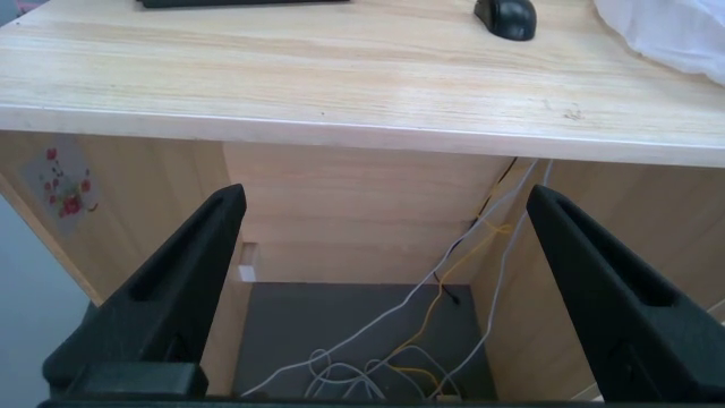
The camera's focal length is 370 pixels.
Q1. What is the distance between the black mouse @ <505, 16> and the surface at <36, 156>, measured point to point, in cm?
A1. Straight line: 45.1 centimetres.

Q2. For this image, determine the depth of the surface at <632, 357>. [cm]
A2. About 8.2 centimetres from the camera.

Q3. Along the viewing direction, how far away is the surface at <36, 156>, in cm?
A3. That's 30.9 centimetres.

